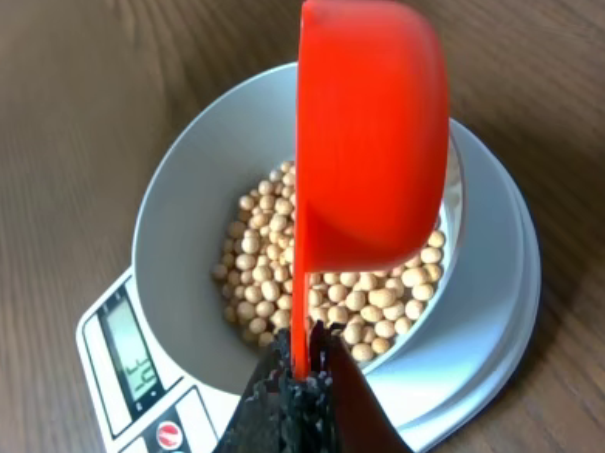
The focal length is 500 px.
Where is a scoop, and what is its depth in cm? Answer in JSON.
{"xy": [373, 121], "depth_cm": 9.3}
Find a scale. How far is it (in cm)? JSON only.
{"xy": [163, 413], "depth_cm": 22.8}
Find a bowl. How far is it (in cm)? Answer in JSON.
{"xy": [235, 143], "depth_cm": 20.7}
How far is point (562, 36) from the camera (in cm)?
23.9
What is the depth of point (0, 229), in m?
0.37
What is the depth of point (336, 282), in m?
0.18
